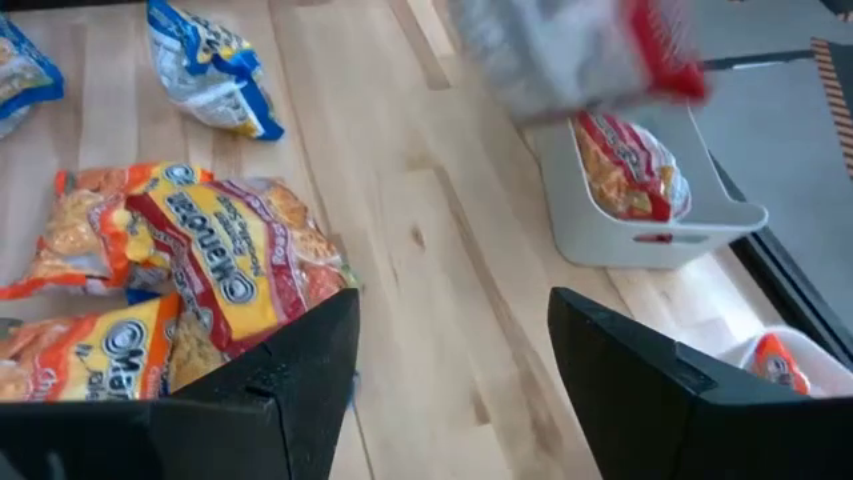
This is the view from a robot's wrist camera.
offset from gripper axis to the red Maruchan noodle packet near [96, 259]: left 8.9 inches, then down 2.2 inches
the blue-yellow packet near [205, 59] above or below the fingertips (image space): above
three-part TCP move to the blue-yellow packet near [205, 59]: left 7.4 inches, then up 2.7 inches, then forward 11.2 inches
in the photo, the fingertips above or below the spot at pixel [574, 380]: above
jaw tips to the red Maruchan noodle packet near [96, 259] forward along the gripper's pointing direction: 6.5 inches
